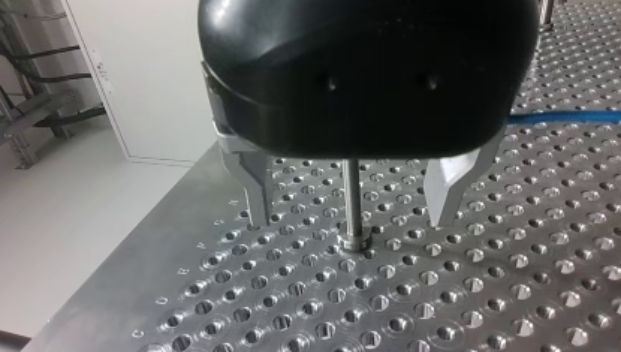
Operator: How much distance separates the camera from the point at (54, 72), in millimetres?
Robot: About 1851 millimetres.
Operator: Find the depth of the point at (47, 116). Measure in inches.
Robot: Roughly 73.6 inches from the viewpoint.
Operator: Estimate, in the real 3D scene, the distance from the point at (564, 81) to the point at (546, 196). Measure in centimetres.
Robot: ~16.5 centimetres
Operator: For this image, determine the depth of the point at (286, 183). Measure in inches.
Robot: Approximately 11.7 inches.
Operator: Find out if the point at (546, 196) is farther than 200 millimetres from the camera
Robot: yes
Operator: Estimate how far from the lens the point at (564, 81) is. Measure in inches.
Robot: Roughly 14.7 inches.
